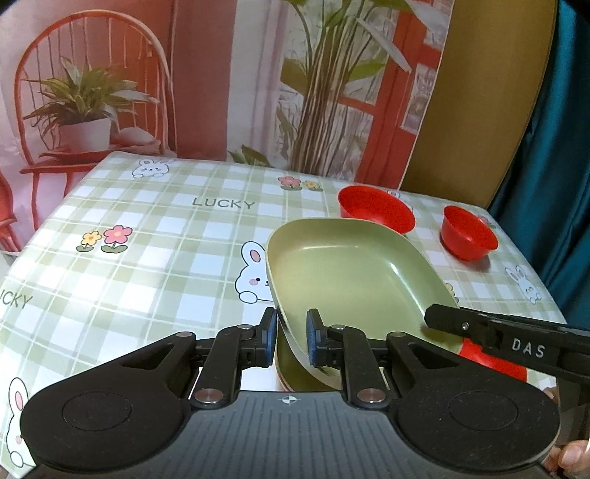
Query: Depth-wise, how much farther is the surface at 186,300 than the surface at 222,357?
Result: 16.8 cm
Query: Please report the distance between the lens and the surface at 489,299.
Result: 30.3 cm
Query: farther from camera: the surface at 147,176 than the surface at 394,162?
Result: no
Query: What distance is the surface at 388,133 from the camera at?
Result: 47.1 cm
Query: Depth estimate for the surface at 188,182, please.
Result: 40.5 cm
Query: distance the surface at 489,299 and the surface at 394,162
Result: 32.7 cm
Query: Please determine how far apart the surface at 188,182 and the surface at 388,133 are.
Result: 37.4 cm
